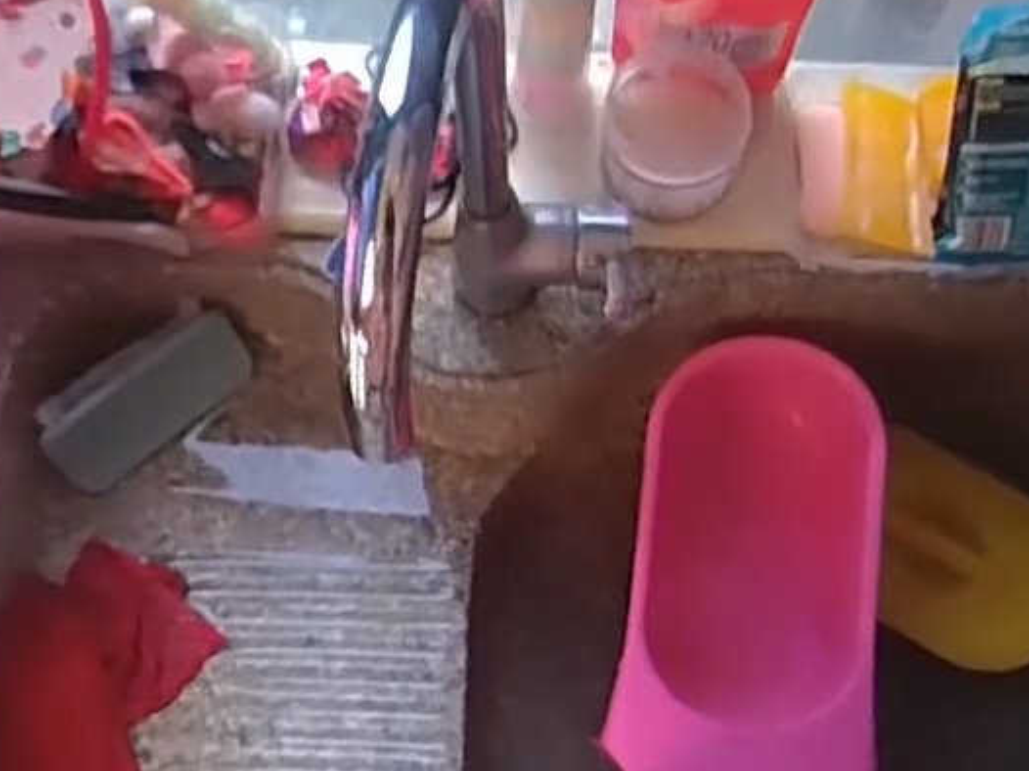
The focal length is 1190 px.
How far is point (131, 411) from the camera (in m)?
0.75
